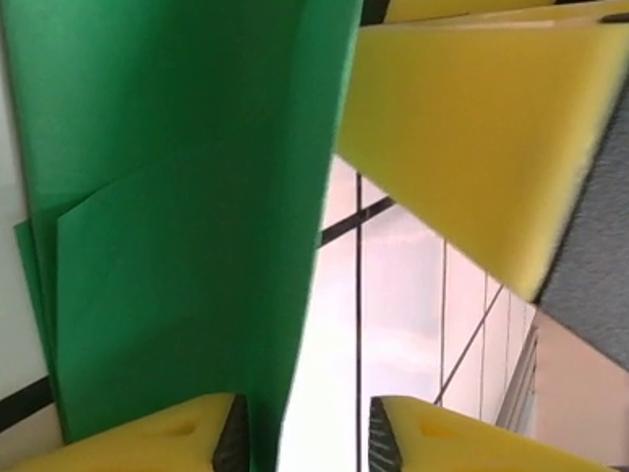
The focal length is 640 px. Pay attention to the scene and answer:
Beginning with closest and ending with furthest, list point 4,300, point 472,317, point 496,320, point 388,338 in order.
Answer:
point 4,300
point 388,338
point 472,317
point 496,320

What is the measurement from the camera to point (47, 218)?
0.256 ft

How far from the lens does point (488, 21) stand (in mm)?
79

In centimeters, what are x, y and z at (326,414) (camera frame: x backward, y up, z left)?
(-17.0, -4.6, -0.3)

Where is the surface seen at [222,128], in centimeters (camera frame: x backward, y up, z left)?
(-9.9, 1.7, 1.4)

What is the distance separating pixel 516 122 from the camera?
7.5 centimetres

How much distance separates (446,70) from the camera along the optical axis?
79 mm

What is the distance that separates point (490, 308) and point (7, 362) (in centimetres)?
35.1

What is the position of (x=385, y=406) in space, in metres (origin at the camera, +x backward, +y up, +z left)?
(-0.088, -0.023, -0.009)

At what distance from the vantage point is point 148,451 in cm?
7.5

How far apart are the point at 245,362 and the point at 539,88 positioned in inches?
2.51

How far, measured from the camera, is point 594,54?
2.73 inches

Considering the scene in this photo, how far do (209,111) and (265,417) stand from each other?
0.05m

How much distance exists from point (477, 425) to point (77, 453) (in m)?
0.05

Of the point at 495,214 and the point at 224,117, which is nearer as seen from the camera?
the point at 495,214

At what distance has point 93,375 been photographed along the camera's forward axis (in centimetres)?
8.8

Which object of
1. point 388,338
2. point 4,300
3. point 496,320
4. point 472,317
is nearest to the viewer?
point 4,300

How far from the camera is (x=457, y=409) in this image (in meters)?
0.33

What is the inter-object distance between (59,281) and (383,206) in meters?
0.13

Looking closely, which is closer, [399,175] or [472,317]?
[399,175]

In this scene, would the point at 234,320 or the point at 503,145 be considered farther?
the point at 234,320

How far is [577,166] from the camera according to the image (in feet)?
0.24
